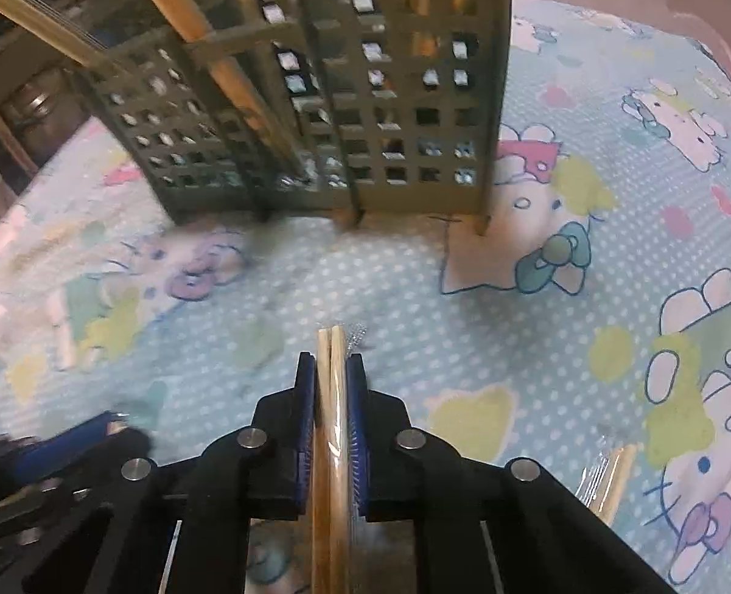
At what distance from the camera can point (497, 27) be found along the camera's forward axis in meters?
0.084

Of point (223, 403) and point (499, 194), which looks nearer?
point (223, 403)

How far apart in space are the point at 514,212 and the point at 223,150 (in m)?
0.135

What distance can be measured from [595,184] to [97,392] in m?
0.266

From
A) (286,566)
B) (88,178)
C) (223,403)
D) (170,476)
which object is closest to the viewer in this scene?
(170,476)

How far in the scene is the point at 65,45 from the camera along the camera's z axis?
0.091 metres

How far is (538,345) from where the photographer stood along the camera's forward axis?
0.415 feet

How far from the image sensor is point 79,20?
0.091 meters

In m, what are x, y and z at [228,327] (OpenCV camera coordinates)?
(-0.057, 0.013, 0.149)

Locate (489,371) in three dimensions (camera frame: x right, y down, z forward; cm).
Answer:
(4.4, 2.7, 12.6)

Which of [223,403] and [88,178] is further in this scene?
[88,178]

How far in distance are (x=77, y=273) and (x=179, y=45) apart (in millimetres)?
160

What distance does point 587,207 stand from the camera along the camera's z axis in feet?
0.498

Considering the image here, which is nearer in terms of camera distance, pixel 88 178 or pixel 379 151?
pixel 379 151

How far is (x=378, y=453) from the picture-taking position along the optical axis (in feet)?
0.258

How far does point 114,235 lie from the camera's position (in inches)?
7.63

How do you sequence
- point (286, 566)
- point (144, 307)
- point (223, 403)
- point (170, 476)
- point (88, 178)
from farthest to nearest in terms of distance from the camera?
point (88, 178), point (144, 307), point (223, 403), point (286, 566), point (170, 476)

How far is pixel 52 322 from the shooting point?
0.164 metres

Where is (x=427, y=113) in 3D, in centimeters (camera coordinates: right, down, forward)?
(2.3, -6.5, 12.1)

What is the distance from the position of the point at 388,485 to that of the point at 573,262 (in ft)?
0.390

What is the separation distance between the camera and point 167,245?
182 mm

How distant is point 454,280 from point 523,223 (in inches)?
1.76

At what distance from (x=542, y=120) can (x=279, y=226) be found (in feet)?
0.553
